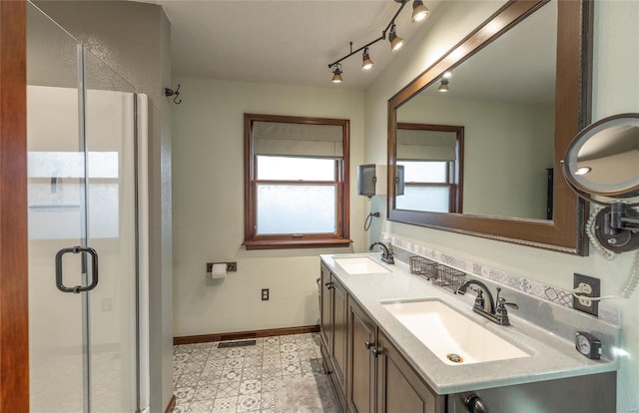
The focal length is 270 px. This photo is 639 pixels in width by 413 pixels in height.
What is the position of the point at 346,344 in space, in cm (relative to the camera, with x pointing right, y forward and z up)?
(16, 160, -82)

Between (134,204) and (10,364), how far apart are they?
1379 mm

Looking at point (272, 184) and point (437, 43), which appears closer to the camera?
point (437, 43)

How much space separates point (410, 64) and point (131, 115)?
6.32 feet

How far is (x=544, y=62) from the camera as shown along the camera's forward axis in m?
1.07

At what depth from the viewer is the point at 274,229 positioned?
293 cm

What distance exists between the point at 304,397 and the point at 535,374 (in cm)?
163

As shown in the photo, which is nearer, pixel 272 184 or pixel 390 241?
pixel 390 241

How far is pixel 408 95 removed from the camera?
78.7 inches

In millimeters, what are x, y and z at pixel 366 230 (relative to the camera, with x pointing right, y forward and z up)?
(523, 2984, -270)

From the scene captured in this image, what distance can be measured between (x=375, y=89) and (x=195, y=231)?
7.46 feet

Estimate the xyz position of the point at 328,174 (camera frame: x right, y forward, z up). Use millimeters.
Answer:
(107, 3053, 366)

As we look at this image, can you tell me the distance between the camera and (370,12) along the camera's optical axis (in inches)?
68.8

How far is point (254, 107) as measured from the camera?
2781 mm

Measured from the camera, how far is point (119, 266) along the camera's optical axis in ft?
5.20

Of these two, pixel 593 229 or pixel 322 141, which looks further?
pixel 322 141

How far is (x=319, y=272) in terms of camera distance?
117 inches

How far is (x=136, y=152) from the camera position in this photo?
5.51ft

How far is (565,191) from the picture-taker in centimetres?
98

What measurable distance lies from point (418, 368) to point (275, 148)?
7.88 feet

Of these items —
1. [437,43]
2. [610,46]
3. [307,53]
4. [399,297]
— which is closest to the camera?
[610,46]

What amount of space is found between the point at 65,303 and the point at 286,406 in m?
1.45

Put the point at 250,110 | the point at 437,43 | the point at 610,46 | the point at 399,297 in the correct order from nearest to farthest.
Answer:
the point at 610,46 < the point at 399,297 < the point at 437,43 < the point at 250,110
